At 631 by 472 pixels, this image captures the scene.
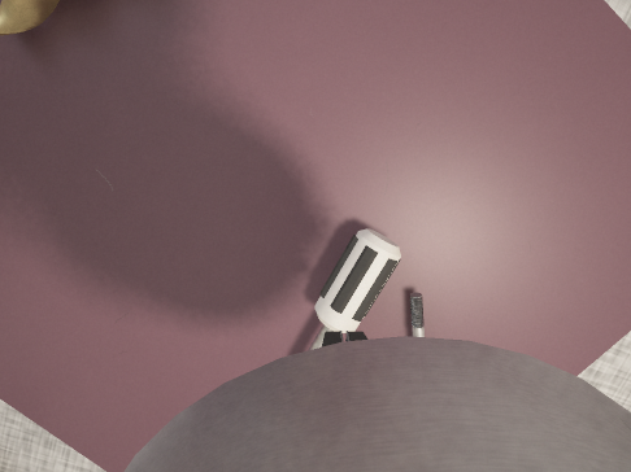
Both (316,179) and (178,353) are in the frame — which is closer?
(316,179)

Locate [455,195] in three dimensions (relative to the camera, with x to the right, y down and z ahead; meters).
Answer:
(0.064, -0.019, 0.160)

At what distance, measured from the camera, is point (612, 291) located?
0.168m

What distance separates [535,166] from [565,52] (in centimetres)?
4.8

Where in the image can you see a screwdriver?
(355, 283)

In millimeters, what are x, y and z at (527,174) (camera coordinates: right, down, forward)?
(95, -28, 157)

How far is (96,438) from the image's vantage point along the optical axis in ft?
0.643

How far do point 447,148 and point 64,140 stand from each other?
17.3cm

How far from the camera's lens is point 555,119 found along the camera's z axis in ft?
0.498

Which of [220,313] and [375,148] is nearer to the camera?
[375,148]

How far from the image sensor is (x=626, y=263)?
0.165m

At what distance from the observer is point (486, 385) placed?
31 millimetres

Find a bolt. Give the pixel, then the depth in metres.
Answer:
[417, 315], 0.165 metres

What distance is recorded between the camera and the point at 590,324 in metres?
0.172

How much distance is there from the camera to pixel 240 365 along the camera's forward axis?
18.3 centimetres

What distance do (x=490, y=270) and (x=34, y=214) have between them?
0.717ft

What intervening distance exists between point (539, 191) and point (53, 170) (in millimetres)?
223

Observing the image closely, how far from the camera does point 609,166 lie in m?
0.155
